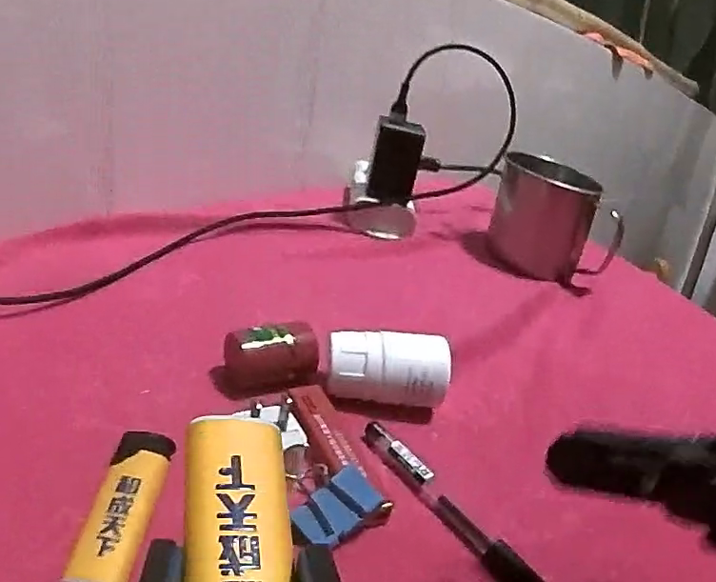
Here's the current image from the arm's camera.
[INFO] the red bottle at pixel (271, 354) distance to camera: 27.5 cm
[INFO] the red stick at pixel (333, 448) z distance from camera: 24.1 cm
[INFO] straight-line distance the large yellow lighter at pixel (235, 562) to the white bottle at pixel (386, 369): 17.9 cm
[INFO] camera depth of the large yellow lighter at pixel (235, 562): 10.3 cm
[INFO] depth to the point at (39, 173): 37.4 cm
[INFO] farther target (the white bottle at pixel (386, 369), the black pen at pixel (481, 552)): The white bottle
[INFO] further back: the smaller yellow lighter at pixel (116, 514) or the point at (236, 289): The point at (236, 289)
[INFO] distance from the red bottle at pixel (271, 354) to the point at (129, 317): 10.0 cm
